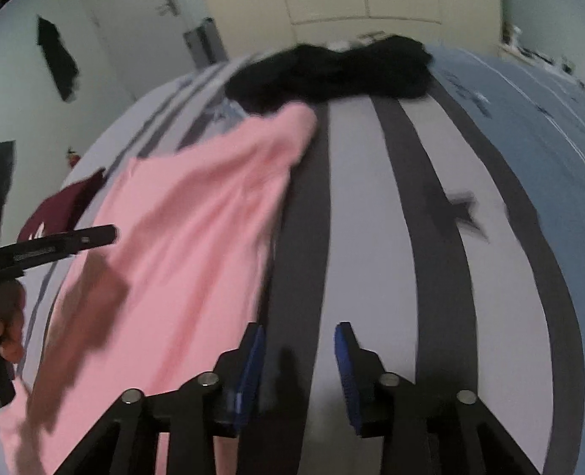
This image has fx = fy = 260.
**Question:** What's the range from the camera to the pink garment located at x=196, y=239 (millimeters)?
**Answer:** About 213mm.

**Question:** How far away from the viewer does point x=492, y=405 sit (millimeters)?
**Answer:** About 92mm.

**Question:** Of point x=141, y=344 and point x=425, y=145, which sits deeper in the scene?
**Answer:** Point x=425, y=145.

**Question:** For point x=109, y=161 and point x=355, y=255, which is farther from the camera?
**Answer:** Point x=109, y=161.

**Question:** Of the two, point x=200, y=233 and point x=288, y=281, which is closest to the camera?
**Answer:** Point x=288, y=281.

